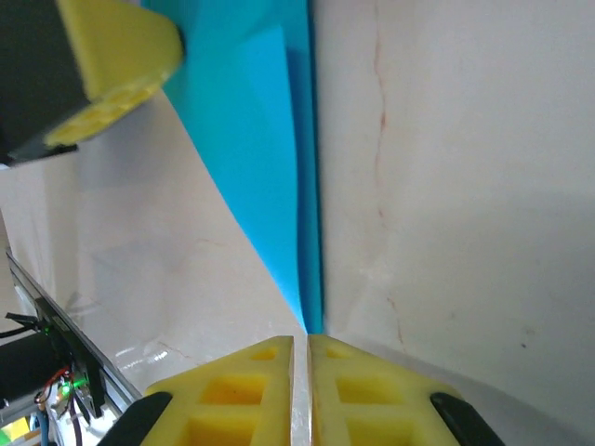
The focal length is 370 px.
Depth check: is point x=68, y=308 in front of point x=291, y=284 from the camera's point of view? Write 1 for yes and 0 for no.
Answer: 0
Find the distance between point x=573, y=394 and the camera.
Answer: Approx. 7.3 centimetres.
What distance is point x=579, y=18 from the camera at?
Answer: Approx. 6.0 centimetres.
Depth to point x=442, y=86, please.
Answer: Approx. 7.7 centimetres.
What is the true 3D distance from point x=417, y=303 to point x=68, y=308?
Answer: Approx. 40.4 centimetres.
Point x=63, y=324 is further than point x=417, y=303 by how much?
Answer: Approx. 32.4 centimetres.
